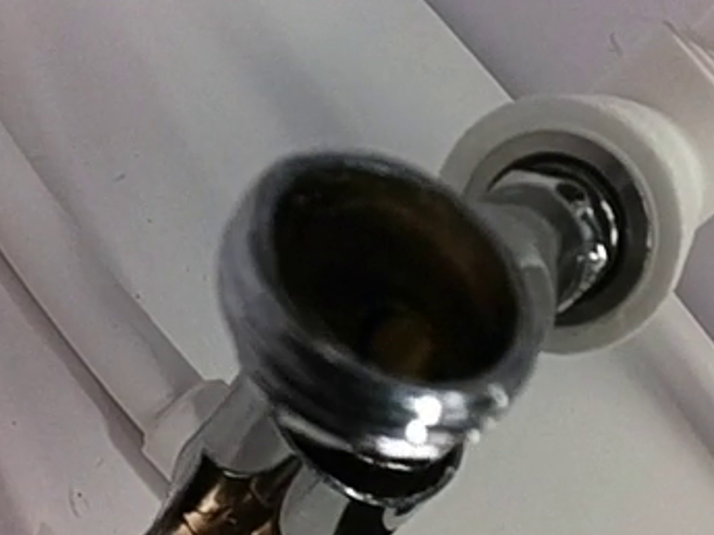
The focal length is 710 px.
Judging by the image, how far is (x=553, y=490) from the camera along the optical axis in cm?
31.0

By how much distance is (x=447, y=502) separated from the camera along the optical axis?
26.8 centimetres

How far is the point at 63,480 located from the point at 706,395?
458 millimetres

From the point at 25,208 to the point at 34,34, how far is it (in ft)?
0.436

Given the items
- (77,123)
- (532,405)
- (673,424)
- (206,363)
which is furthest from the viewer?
(673,424)

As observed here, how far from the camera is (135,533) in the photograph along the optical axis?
0.621 ft

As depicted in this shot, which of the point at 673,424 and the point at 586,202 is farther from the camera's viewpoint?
the point at 673,424

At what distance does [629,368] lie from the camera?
0.441 m

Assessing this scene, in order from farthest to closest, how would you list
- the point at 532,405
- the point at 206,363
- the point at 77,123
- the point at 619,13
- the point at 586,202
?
the point at 619,13 → the point at 532,405 → the point at 77,123 → the point at 206,363 → the point at 586,202

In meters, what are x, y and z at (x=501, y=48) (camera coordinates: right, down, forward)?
(0.153, -0.234, 0.720)

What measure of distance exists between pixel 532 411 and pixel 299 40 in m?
0.294

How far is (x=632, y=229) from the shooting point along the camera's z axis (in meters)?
0.089

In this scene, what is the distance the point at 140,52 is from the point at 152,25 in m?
0.035

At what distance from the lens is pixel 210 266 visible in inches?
11.06

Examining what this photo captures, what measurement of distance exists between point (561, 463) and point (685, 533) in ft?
0.326

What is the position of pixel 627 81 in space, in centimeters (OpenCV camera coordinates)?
(4.4, -3.0, 10.7)

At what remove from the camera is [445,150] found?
1.606 ft

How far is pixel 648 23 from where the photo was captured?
0.614 meters

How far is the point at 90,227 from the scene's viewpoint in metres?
0.255

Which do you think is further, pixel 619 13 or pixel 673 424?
pixel 619 13

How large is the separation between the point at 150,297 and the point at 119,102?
0.111 metres

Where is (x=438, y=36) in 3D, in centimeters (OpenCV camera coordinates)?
(8.0, -23.0, 67.3)

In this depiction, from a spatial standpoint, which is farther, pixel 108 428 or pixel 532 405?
pixel 532 405
